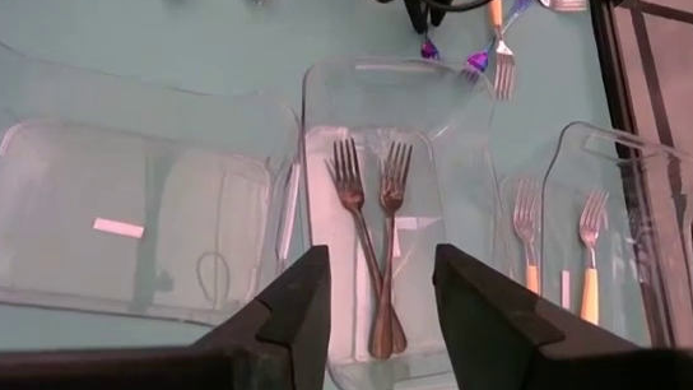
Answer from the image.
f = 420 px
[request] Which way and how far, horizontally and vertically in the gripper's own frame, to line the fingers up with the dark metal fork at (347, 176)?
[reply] left by 10 mm / down by 67 mm
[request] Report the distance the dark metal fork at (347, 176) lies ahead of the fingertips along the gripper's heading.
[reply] 298 mm
